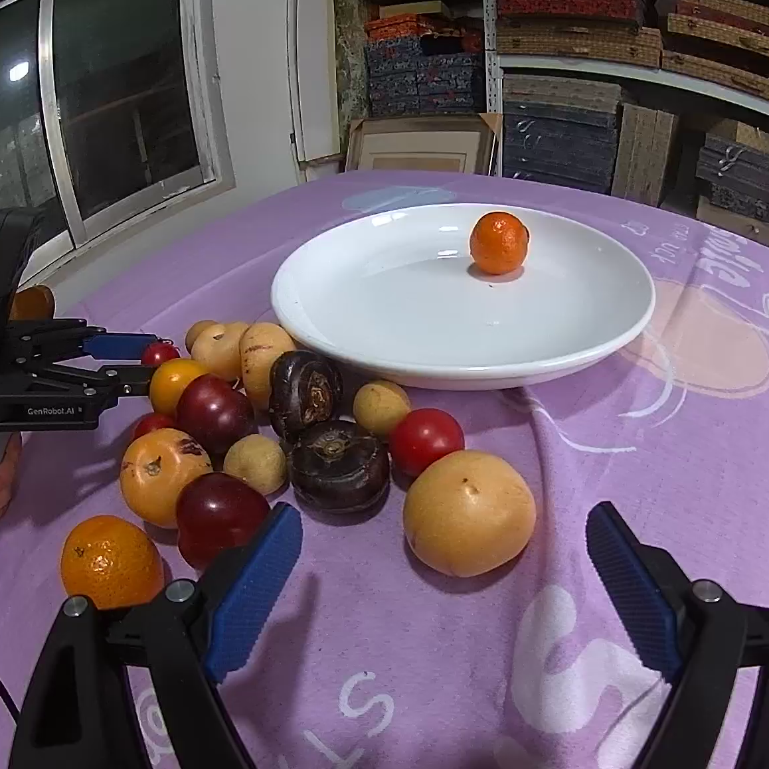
Move the loose tangerine, not the camera: which way, horizontally, gets it centred in the image?
(A) left
(B) right
Answer: (B) right
From this view, does the pale yellow round fruit located at x=469, y=511 appear wider than 0.065 metres?
(A) Yes
(B) No
Answer: (B) No
In relation to the pale yellow round fruit located at x=469, y=511, is the loose tangerine right or left in the image?
(A) right
(B) left
Answer: (B) left
